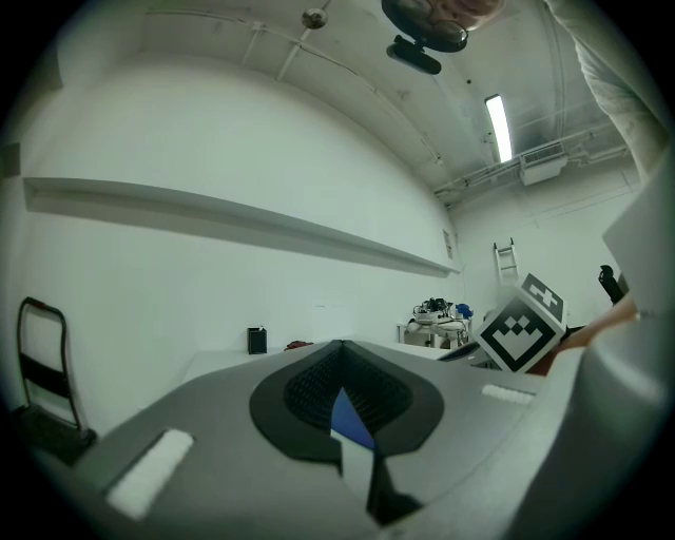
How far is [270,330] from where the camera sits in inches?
26.83

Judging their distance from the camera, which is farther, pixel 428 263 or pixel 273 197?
pixel 428 263

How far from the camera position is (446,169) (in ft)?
6.017

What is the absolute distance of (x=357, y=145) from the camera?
1.159m

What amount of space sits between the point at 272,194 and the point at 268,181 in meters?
0.069

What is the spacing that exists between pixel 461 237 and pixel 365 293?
2548 mm

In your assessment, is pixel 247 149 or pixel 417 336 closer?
pixel 247 149

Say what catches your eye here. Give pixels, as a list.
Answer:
- blue notebook (350, 419)

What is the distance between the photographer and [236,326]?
59.5cm

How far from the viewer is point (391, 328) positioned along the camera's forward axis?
1.228 meters

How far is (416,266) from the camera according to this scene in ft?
5.406

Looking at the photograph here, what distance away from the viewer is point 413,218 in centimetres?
151.4

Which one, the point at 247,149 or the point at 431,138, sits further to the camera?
the point at 431,138

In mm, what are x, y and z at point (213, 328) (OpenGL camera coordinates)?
(-513, -255, -534)

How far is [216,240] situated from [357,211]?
78.7 centimetres

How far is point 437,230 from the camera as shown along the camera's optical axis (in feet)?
6.321

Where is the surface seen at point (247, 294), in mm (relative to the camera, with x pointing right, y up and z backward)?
(-404, -125, -646)

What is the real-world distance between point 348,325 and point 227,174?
1.015 metres
